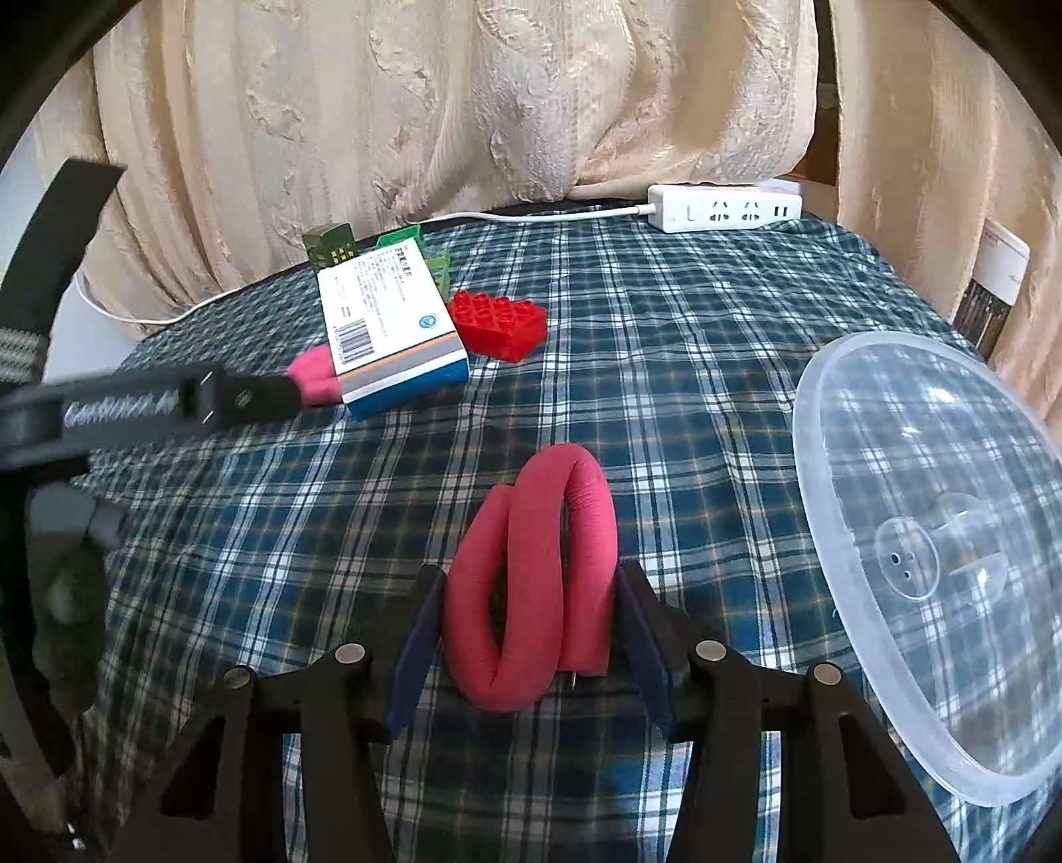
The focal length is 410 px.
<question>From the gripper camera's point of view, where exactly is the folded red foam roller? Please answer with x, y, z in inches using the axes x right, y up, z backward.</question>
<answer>[0.1, -1.1, -4.1]</answer>
